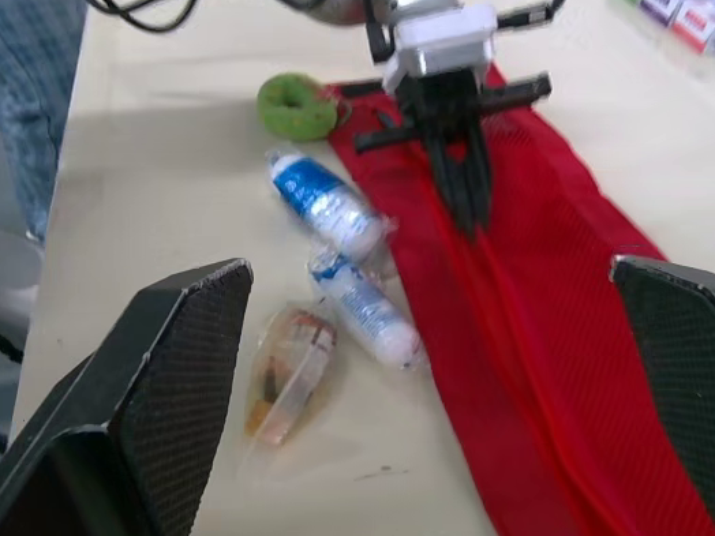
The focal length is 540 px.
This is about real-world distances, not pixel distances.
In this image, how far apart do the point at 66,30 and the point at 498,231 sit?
65.5cm

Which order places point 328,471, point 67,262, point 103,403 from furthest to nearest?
point 67,262, point 328,471, point 103,403

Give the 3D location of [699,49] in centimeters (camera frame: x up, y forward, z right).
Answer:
(22.9, 52.8, 35.9)

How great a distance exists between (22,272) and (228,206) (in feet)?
0.62

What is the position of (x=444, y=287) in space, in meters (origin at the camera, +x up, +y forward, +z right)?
(-0.010, 0.308, 0.051)

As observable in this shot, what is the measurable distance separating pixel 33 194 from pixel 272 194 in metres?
0.69

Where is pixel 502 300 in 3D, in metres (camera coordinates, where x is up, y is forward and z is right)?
(-0.018, 0.302, 0.084)

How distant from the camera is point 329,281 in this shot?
11.46 inches

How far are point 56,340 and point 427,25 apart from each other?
10.20 inches

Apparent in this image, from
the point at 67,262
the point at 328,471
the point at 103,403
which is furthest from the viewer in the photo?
the point at 67,262

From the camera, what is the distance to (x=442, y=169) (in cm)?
34.1

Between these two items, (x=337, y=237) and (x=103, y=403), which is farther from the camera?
(x=337, y=237)

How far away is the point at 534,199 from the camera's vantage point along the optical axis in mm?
357

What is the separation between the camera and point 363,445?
0.25 m

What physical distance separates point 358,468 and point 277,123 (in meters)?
0.25

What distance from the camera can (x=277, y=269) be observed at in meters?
0.32

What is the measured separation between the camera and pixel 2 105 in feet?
2.50

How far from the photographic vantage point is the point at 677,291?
0.08 metres

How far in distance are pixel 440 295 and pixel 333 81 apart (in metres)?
0.24

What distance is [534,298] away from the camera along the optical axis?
305mm

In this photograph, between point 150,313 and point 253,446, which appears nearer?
point 150,313

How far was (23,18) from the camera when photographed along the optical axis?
66.9cm

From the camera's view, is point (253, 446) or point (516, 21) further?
point (516, 21)
